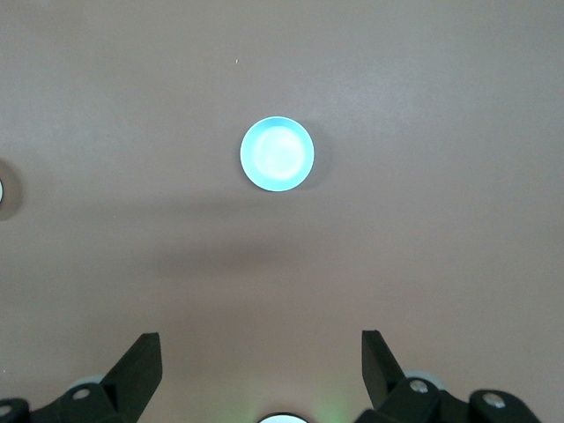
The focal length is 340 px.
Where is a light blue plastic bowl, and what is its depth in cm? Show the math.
Location: (277, 145)
Edge pixels: (277, 116), (277, 190)
Span in the image = 190 − 116 = 74 px
Real span ≈ 12.2 cm
Depth = focal length × real span / span in the image = 340 × 12.2 / 74 = 56.1 cm
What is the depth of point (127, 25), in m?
0.568
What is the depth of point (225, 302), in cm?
65.2
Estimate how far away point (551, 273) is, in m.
0.601
